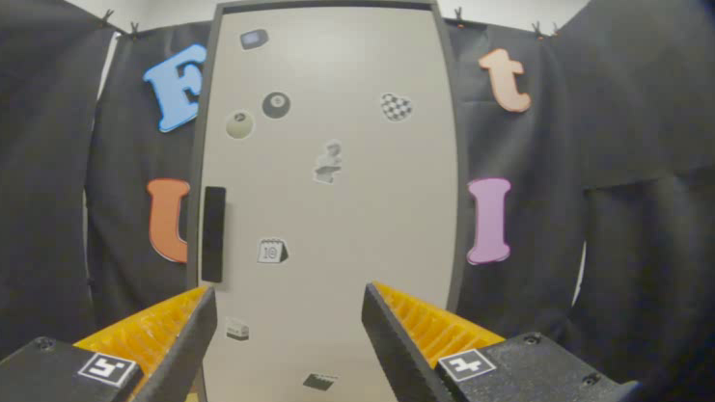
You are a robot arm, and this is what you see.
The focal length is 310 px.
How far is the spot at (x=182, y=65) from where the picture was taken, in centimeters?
The spot at (x=182, y=65) sits about 98.2 cm away.
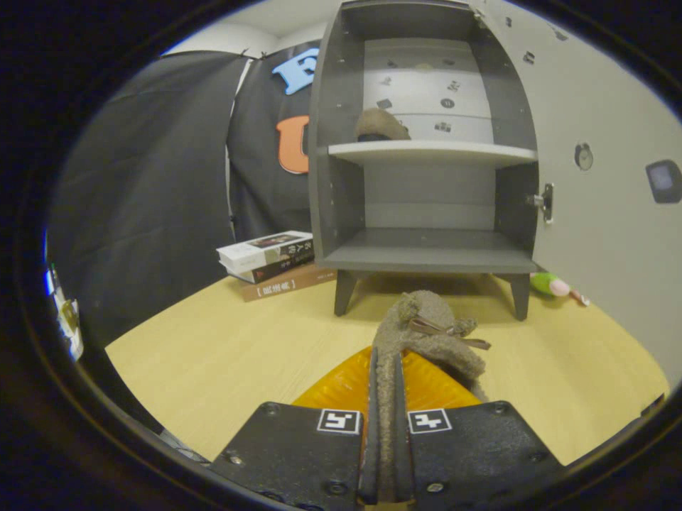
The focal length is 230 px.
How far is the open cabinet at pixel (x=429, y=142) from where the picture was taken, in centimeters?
The open cabinet at pixel (x=429, y=142) sits about 28.7 cm away.
